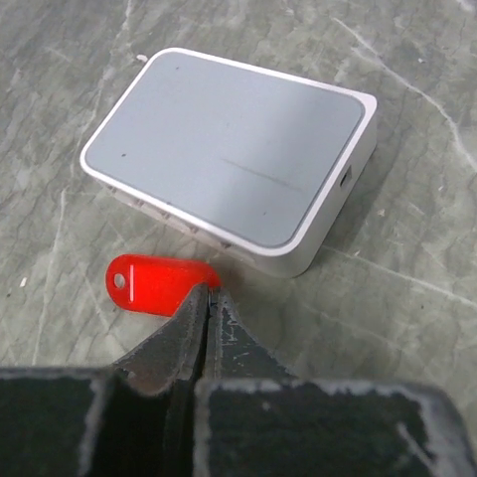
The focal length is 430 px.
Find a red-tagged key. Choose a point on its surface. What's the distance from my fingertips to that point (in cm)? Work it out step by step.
Where the fingertips would meet: at (213, 291), depth ≈ 14.9 cm
Red-tagged key: at (152, 282), depth ≈ 15.3 cm
Ahead = object depth - fingertip depth = 15.3 - 14.9 = 0.4 cm
Right of the fingertips ≈ -2.2 cm
Down from the fingertips ≈ -0.3 cm
Total distance = √(ahead² + right² + down²) = √(0.4² + (-2.2)² + (-0.3)²) = 2.3 cm
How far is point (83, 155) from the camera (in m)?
0.178
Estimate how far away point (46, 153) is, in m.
0.219
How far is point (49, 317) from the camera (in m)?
0.178
